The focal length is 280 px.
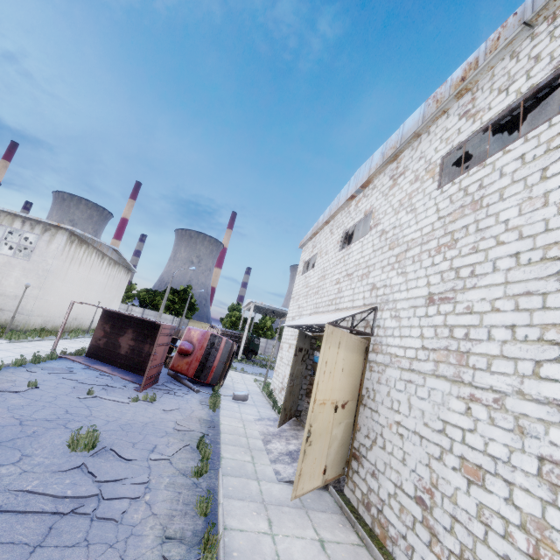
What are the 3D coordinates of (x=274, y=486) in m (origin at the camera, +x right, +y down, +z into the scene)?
(-0.15, 5.35, 7.23)

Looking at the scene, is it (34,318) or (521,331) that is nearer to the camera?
(521,331)

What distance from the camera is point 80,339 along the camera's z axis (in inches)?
892

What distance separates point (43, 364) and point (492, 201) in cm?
1812

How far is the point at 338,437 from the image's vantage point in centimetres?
754

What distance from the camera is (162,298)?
5675cm

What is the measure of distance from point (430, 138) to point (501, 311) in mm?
6113

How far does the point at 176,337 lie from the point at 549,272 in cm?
2033

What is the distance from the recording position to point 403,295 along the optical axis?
7668 mm

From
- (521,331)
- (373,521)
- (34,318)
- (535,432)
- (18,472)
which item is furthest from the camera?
(34,318)

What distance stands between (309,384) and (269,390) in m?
2.90

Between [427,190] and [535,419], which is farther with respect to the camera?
[427,190]

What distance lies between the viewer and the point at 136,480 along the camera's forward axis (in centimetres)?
602

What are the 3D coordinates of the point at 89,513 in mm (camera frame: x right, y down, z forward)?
(-3260, 3995, 4797)

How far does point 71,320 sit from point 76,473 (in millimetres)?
24262

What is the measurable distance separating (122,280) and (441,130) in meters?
35.8

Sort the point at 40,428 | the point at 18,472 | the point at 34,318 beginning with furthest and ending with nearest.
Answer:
the point at 34,318 → the point at 40,428 → the point at 18,472

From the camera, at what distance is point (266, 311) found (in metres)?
47.0

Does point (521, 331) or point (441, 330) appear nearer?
point (521, 331)

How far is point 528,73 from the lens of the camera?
5.67 m

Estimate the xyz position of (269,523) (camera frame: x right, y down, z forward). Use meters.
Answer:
(-0.22, 4.99, 5.73)

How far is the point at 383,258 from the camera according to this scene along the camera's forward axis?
365 inches

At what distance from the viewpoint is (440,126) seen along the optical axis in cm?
819
